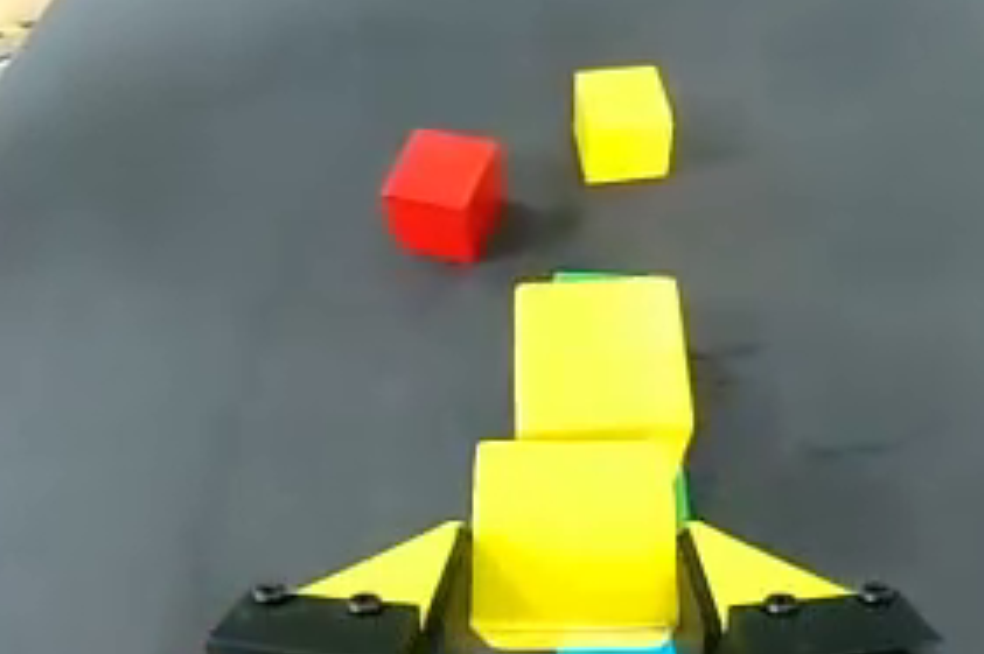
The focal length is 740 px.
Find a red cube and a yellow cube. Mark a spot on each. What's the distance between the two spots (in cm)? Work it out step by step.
Red cube: at (442, 194), depth ~ 22.9 cm
Yellow cube: at (621, 117), depth ~ 25.1 cm
Difference across the image ~ 6.3 cm
Depth difference = 25.1 - 22.9 = 2.2 cm
Total distance = sqrt(difference across the image**2 + depth difference**2) = sqrt(6.3**2 + 2.2**2) = 6.7 cm
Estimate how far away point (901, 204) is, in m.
0.265
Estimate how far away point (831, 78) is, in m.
0.307
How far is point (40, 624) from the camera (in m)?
0.162
